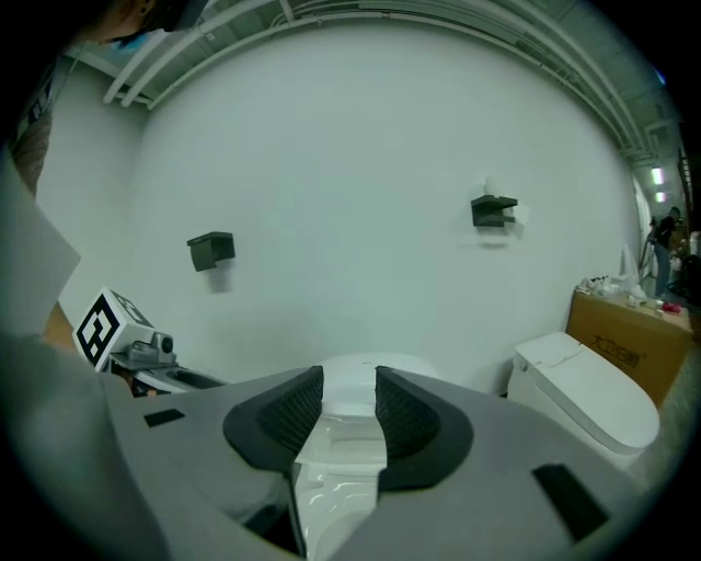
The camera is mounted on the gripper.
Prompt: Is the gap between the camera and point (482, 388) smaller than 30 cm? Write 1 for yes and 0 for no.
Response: 0

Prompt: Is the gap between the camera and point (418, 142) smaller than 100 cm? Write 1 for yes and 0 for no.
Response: 1

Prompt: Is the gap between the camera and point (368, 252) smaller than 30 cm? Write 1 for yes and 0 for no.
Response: 0

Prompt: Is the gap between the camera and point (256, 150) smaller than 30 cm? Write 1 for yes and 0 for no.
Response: 0

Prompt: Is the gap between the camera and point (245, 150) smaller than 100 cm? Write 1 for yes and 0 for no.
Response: 1

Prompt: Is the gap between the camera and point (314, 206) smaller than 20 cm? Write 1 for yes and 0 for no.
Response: 0

